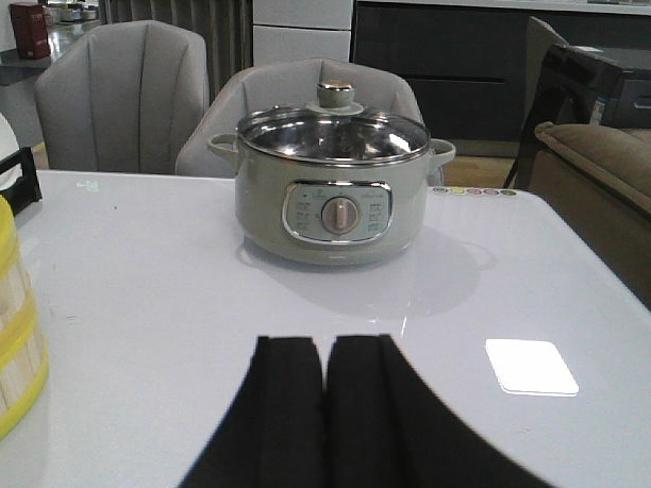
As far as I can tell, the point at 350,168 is 55.1 cm from the camera.
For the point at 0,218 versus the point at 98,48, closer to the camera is the point at 0,218.
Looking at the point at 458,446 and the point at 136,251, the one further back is the point at 136,251.
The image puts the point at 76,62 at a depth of 140.8 cm.
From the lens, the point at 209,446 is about 8.3 cm away.
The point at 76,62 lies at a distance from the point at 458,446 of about 158.5 cm.
